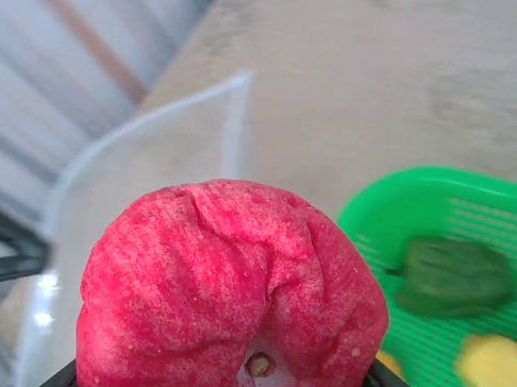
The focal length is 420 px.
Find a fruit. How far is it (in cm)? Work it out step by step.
Position in the image: (231, 351)
Endpoints: (77, 336), (383, 336)
Size in the image = 383 - 77 = 306 px
Real size ≈ 6.2 cm
Depth = focal length · real size / size in the image = 420 · 6.2 / 306 = 8.5 cm
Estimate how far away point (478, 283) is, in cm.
31.7
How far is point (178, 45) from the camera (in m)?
0.822
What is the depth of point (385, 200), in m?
0.346
